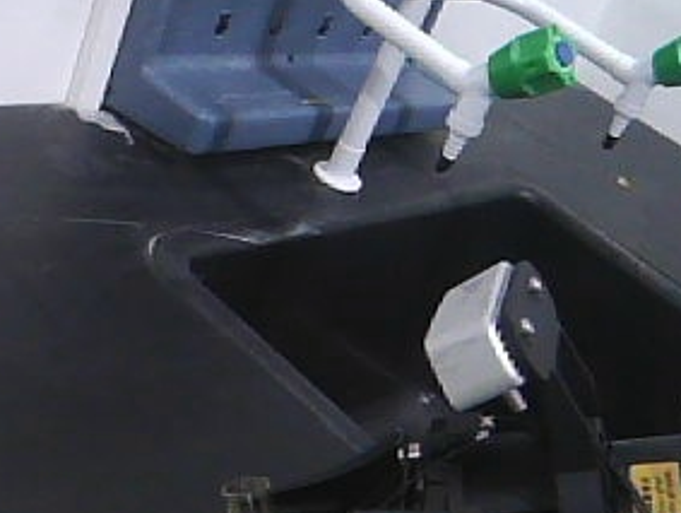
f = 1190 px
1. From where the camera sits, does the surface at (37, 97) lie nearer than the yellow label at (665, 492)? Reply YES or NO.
NO
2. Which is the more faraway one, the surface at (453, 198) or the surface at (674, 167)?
the surface at (674, 167)
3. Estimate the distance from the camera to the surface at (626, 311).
1.146 m
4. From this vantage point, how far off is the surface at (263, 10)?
1.039 m
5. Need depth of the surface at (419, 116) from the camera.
1.164 m
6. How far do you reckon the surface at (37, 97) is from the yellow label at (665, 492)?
0.702 m
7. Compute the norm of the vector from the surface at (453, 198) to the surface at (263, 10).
0.245 m
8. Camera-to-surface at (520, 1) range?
1.026 m
